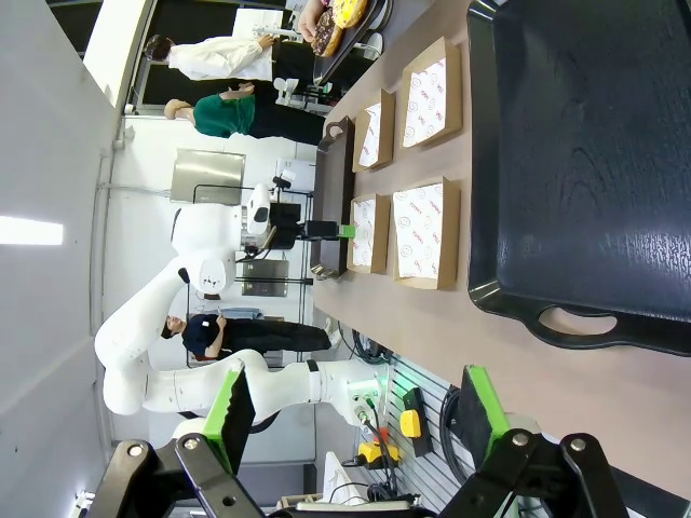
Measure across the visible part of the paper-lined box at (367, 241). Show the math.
Physical size ≈ 14.6 cm
Edges: (366, 273), (371, 195)
Size in the image = √((371 - 366)² + (273 - 195)²) = 78 px
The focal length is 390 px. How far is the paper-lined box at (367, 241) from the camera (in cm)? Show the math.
Distance from the camera = focal length · physical size / size in the image = 390 · 14.6 / 78 = 73.0 cm
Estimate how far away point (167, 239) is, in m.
3.843
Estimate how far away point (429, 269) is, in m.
0.506
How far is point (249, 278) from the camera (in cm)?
422.2
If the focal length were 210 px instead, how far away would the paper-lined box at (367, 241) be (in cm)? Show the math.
Distance from the camera = focal length · physical size / size in the image = 210 · 14.6 / 78 = 39.3 cm
